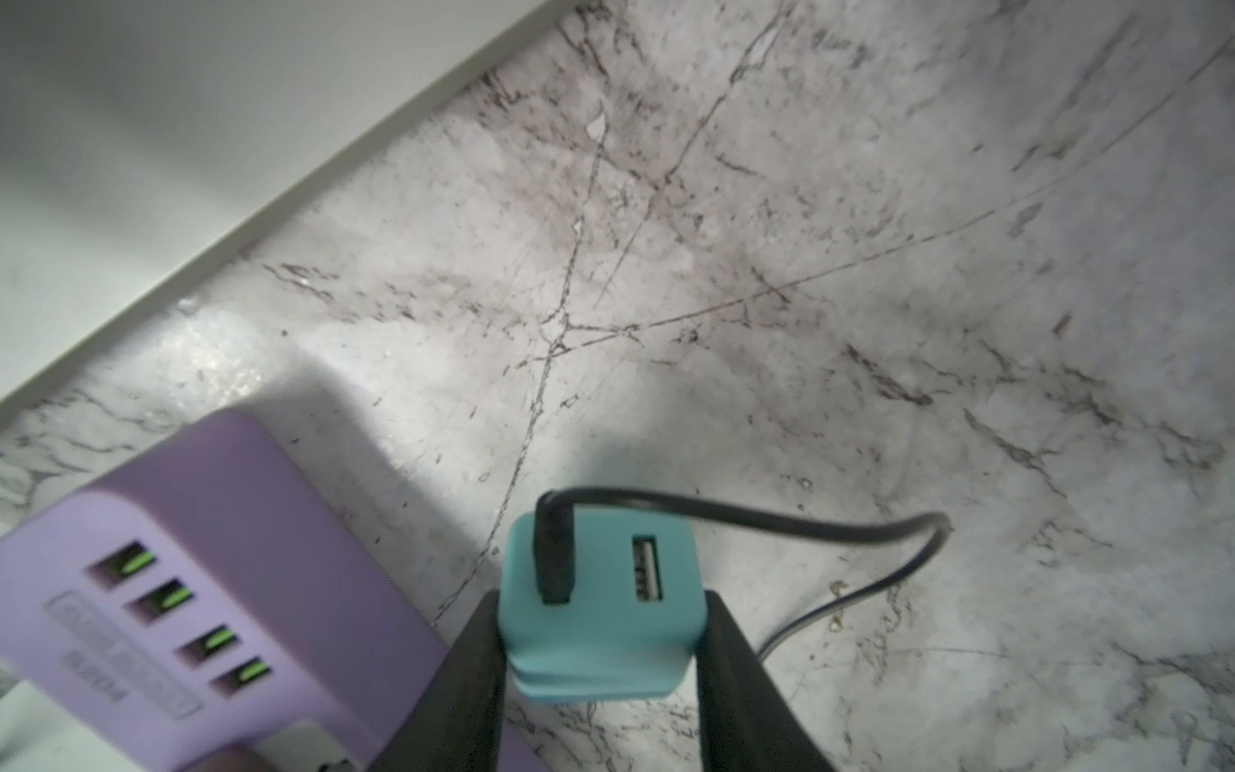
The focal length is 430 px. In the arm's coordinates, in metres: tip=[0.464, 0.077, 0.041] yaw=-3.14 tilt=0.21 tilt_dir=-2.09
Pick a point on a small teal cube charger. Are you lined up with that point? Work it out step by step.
Small teal cube charger: at (602, 602)
Spot straight below the gripper: (605, 622)
Error right in the image ~ -0.002 m
Error up in the image ~ 0.014 m
Image right, in the arm's axes = (cos(yaw), sin(yaw)) = (cos(-3.14), sin(-3.14)) = (-1.000, -0.002)
Image up, in the arm's axes = (-sin(yaw), cos(yaw)) = (0.002, -1.000)
Move = error right * image right + error up * image up = -0.002 * (-1.000, -0.002) + 0.014 * (0.002, -1.000) = (0.002, -0.014) m
Target = tip + move = (0.464, 0.077) + (0.002, -0.014) = (0.466, 0.063) m
Length of the move = sqrt(0.002**2 + (-0.014)**2) = 0.014 m
Lined up (within 0.02 m)? 0.014 < 0.02, so yes
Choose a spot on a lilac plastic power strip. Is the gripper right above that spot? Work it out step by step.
Lilac plastic power strip: at (200, 567)
Spot straight below the gripper: (605, 622)
Error right in the image ~ -0.077 m
Error up in the image ~ 0.020 m
Image right, in the arm's axes = (cos(yaw), sin(yaw)) = (cos(-3.14), sin(-3.14)) = (-1.000, -0.002)
Image up, in the arm's axes = (-sin(yaw), cos(yaw)) = (0.002, -1.000)
Move = error right * image right + error up * image up = -0.077 * (-1.000, -0.002) + 0.020 * (0.002, -1.000) = (0.077, -0.020) m
Target = tip + move = (0.464, 0.077) + (0.077, -0.020) = (0.541, 0.057) m
Length of the move = sqrt(0.077**2 + (-0.020)**2) = 0.080 m
Lined up (within 0.02 m)? 0.080 >= 0.02, so no
